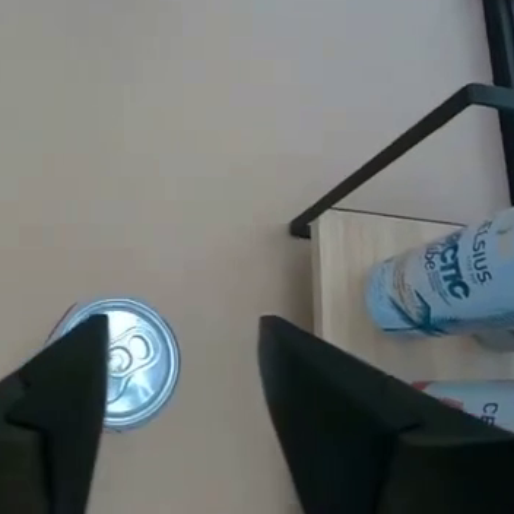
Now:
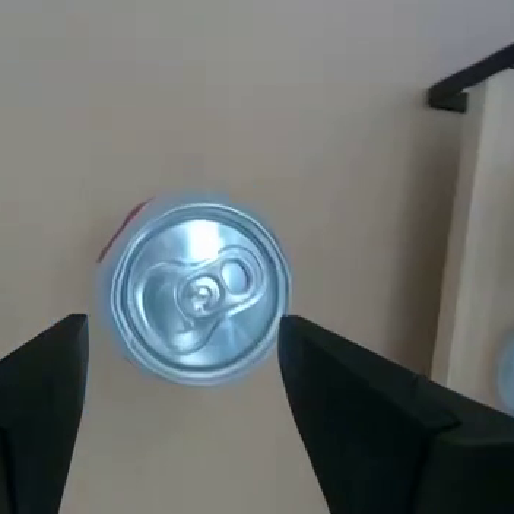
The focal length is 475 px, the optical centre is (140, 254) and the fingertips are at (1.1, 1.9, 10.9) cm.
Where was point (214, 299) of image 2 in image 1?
[125, 363]
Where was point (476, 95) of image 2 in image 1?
[314, 226]
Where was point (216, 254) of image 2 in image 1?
[125, 332]
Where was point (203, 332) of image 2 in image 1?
[119, 387]
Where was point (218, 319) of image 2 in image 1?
[128, 377]
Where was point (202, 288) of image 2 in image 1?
[116, 356]
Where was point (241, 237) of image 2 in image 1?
[141, 320]
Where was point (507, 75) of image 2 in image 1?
[329, 214]
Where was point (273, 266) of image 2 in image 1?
[164, 339]
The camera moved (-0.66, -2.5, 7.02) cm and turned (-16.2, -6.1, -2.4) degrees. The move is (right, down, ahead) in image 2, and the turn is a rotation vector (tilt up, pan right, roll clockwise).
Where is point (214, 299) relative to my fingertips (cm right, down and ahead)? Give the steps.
Same point in image 1: (125, 363)
Lens distortion: small
Without the rotation = (125, 363) rotated by (16.2, 6.1, 2.4) degrees = (174, 227)
Parallax in y = 227 − 299 = -72 px
Pixels from centre = 227 − 254 = -27 px
Depth = (focal length × move down − pixels from centre × move ahead) ÷ parallax = (475 × (-2.5) − (-27) × 7.02) ÷ (-72) = (-1187.5 − (-189.54)) ÷ (-72) = -997.96 ÷ (-72) = 13.9 cm
Right of the camera = (x − centre x) × depth ÷ focal length = (214 − 140) × 13.9 ÷ 475 = 2.2 cm
Down from the camera = (y − centre y) × depth ÷ focal length = (299 − 254) × 13.9 ÷ 475 = 1.3 cm
From the fingertips = (right, down, depth) − fingertips = (2.2, 1.3, 13.9) − (1.1, 1.9, 10.9) = (1.1, -0.6, 3.0) cm
Between the fingers? no
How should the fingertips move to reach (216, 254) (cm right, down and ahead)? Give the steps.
Same point in image 1: (125, 332)
Lens distortion: small
Without the rotation = (125, 332) rotated by (16.2, 6.1, 2.4) degrees = (175, 197)
Parallax in y = 197 − 254 = -57 px
Pixels from centre = 197 − 254 = -57 px
Depth = (focal length × move down − pixels from centre × move ahead) ÷ parallax = (475 × (-2.5) − (-57) × 7.02) ÷ (-57) = (-1187.5 − (-400.14)) ÷ (-57) = -787.36 ÷ (-57) = 13.8 cm
Right of the camera = (x − centre x) × depth ÷ focal length = (216 − 140) × 13.8 ÷ 475 = 2.2 cm
Down from the camera = (y − centre y) × depth ÷ focal length = (254 − 254) × 13.8 ÷ 475 = 0.0 cm
From the fingertips = (right, down, depth) − fingertips = (2.2, 0.0, 13.8) − (1.1, 1.9, 10.9) = (1.1, -1.9, 2.9) cm
Between the fingers? no
